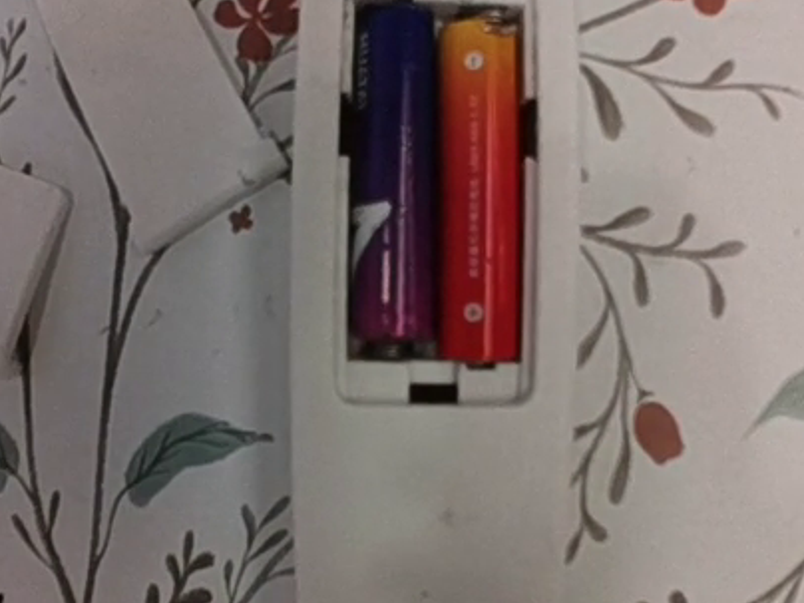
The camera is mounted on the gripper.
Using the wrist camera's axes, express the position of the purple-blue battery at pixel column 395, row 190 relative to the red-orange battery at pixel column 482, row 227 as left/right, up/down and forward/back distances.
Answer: 1.0 centimetres left, 0.4 centimetres up, 0.1 centimetres back
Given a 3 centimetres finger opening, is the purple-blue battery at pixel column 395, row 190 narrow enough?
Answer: yes
